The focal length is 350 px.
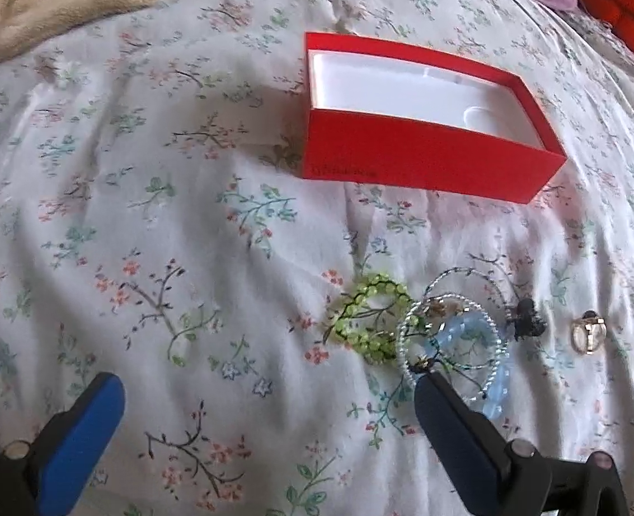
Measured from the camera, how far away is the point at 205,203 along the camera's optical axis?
196 mm

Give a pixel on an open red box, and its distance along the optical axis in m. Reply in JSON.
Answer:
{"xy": [426, 151], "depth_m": 0.190}

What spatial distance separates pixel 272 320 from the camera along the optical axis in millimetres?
171

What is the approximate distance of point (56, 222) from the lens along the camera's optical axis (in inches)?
7.64

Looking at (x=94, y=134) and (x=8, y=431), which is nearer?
(x=8, y=431)

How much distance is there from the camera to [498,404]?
16.5cm

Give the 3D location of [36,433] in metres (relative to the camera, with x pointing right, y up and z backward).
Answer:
(-0.169, -0.107, -0.138)

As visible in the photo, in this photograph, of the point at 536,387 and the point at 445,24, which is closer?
the point at 536,387

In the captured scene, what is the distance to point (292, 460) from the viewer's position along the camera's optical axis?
13.9 cm

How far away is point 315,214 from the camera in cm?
20.0

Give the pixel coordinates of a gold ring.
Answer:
[588,335]

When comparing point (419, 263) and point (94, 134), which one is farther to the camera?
point (94, 134)

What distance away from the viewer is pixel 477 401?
0.545ft

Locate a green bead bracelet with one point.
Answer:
[367,317]

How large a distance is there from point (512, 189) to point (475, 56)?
20.2cm

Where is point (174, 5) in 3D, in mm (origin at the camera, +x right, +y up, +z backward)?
(-143, 286, -283)

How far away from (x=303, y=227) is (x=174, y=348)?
9.6 cm

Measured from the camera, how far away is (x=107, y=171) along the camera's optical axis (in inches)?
8.26

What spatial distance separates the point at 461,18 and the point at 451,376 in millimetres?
402
